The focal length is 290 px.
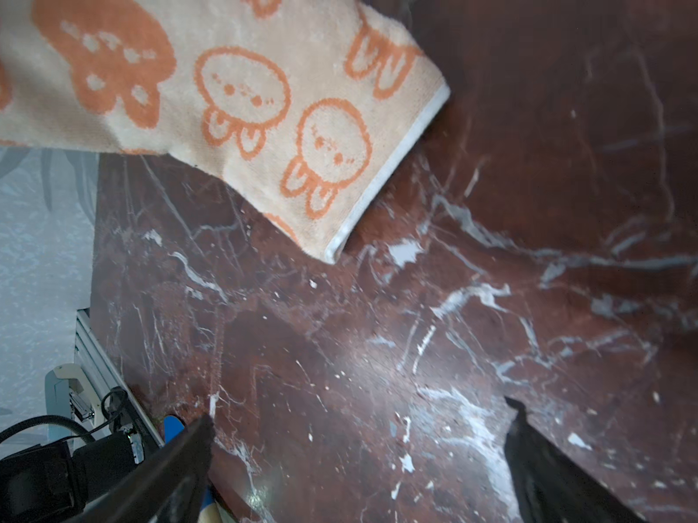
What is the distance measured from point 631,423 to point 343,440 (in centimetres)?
16.4

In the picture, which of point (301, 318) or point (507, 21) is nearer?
point (507, 21)

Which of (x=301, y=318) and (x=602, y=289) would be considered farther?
(x=301, y=318)

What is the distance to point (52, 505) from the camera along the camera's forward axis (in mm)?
316

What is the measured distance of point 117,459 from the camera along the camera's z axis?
15.12 inches

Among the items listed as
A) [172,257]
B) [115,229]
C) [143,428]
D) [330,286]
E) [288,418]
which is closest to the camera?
[330,286]

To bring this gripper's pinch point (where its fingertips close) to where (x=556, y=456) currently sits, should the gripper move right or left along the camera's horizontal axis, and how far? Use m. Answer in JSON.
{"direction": "right", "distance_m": 0.051}

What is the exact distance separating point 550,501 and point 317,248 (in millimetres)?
153

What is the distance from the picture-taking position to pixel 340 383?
0.21 m

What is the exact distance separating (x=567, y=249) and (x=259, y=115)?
0.17 meters

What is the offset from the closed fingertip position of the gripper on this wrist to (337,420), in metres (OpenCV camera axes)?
(-0.009, 0.058, 0.122)

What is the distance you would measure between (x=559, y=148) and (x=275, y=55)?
0.14 metres

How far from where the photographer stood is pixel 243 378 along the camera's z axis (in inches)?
11.07

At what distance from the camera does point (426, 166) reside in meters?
0.17

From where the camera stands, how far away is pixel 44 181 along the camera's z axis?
1.611 ft

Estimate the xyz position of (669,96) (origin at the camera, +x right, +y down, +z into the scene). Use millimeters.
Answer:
(125, -60, 112)

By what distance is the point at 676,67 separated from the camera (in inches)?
4.38

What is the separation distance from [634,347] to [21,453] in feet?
1.78

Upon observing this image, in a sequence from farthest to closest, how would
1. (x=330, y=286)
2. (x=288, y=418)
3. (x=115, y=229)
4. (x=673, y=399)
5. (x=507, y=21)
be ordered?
(x=115, y=229) > (x=288, y=418) > (x=330, y=286) > (x=507, y=21) > (x=673, y=399)

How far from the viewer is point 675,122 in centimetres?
11.2

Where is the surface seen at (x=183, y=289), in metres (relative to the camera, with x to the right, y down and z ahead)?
(-0.188, 0.030, 0.340)

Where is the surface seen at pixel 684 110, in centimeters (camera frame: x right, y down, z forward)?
(12.8, -5.4, 11.0)

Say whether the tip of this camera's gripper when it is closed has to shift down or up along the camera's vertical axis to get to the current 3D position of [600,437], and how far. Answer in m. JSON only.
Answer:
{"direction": "down", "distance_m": 0.023}

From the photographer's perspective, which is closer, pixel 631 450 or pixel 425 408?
pixel 631 450

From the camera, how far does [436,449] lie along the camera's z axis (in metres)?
0.17

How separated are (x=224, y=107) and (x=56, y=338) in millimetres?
682

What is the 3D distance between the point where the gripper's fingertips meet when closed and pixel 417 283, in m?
0.10
